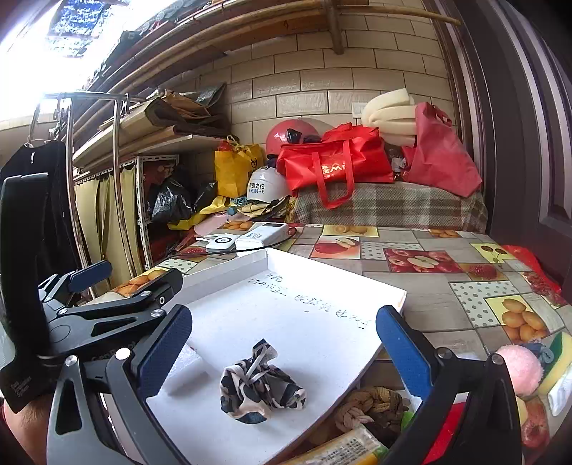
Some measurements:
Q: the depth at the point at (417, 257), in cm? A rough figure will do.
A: Around 41 cm
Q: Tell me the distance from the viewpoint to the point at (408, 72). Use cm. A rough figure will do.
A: Around 74 cm
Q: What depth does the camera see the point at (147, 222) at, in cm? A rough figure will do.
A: Around 97 cm
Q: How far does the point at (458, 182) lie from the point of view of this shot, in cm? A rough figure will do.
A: Around 54 cm
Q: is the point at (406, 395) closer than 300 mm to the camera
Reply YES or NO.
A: YES
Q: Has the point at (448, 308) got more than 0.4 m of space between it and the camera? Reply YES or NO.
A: NO
